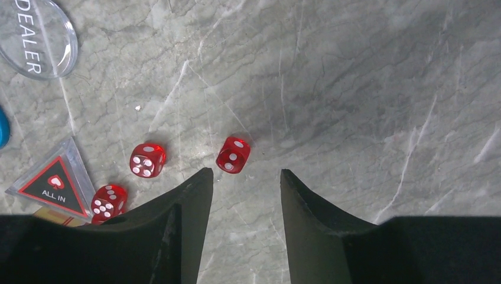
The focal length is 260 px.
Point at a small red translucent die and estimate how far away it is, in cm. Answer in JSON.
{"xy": [148, 157], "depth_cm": 16.4}
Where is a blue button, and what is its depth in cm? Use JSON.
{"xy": [4, 122], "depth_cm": 17.5}
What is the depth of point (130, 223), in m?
0.07
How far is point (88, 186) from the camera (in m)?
0.19
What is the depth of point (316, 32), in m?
0.14
